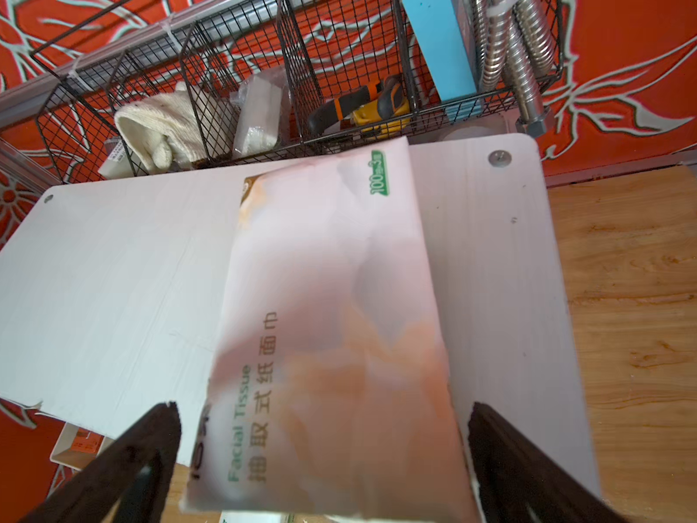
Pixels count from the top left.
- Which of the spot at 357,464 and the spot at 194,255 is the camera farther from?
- The spot at 194,255
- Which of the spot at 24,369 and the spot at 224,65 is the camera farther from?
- The spot at 224,65
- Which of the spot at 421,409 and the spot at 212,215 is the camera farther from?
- The spot at 212,215
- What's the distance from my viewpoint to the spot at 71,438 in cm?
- Around 48.9 cm
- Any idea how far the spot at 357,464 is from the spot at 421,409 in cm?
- Around 2.1 cm
